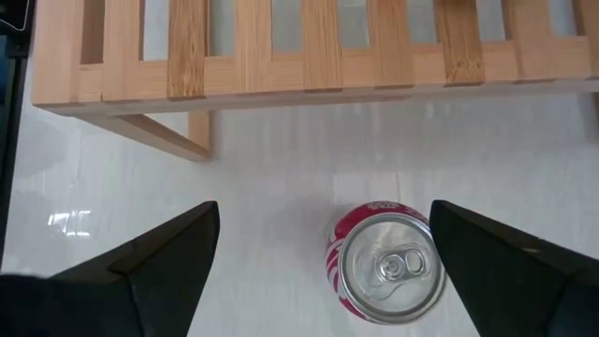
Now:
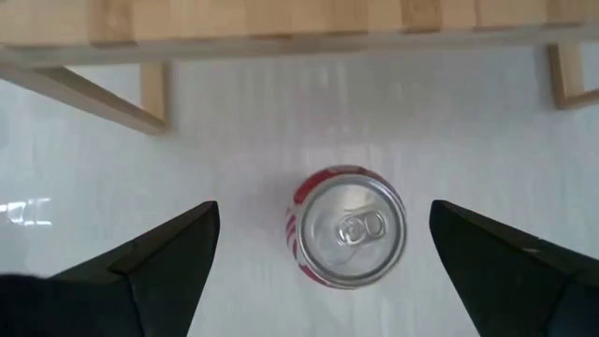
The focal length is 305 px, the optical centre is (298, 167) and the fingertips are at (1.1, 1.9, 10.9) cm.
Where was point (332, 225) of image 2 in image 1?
[373, 260]
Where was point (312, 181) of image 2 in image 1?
[353, 216]
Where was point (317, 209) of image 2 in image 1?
[358, 244]
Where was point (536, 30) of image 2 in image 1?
[580, 81]
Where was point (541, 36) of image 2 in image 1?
[586, 86]
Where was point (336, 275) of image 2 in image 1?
[376, 310]
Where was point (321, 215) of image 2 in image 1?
[362, 250]
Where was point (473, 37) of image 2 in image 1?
[515, 88]
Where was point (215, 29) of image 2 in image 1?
[275, 85]
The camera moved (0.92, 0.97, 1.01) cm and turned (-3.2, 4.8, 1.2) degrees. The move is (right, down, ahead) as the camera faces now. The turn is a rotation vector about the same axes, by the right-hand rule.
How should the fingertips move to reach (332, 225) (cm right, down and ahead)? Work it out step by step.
In image 1: (373, 260)
Lens distortion: small
Corrected for the turn = (373, 260) rotated by (3.2, -4.8, -1.2) degrees = (347, 239)
Parallax in x = 347 - 332 = 15 px
Pixels from centre = 347 - 298 = 49 px
Depth = (focal length * move right - pixels from centre * move ahead) / parallax = (305 * 0.92 - 49 * 1.01) / 15 = (280.6 - 49.49) / 15 = 231.11 / 15 = 15.4 cm
Right of the camera = (x - centre x) * depth / focal length = (332 - 298) * 15.4 / 305 = 1.7 cm
Down from the camera = (y - centre y) * depth / focal length = (225 - 167) * 15.4 / 305 = 2.9 cm
From the fingertips = (right, down, depth) - fingertips = (1.7, 2.9, 15.4) - (1.1, 1.9, 10.9) = (0.6, 1.0, 4.5) cm
Would the fingertips close on that exact spot? no
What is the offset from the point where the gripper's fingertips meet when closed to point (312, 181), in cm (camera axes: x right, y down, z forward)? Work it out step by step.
In image 1: (353, 216)
Lens distortion: small
Corrected for the turn = (353, 216) rotated by (3.2, -4.8, -1.2) degrees = (327, 197)
Parallax in y = 197 - 181 = 16 px
Pixels from centre = 197 - 167 = 30 px
Depth = (focal length * move down - pixels from centre * move ahead) / parallax = (305 * 0.97 - 30 * 1.01) / 16 = (295.85 - 30.3) / 16 = 265.55 / 16 = 16.6 cm
Right of the camera = (x - centre x) * depth / focal length = (312 - 298) * 16.6 / 305 = 0.8 cm
Down from the camera = (y - centre y) * depth / focal length = (181 - 167) * 16.6 / 305 = 0.8 cm
From the fingertips = (right, down, depth) - fingertips = (0.8, 0.8, 16.6) - (1.1, 1.9, 10.9) = (-0.3, -1.1, 5.7) cm
Would the fingertips close on that exact spot? no
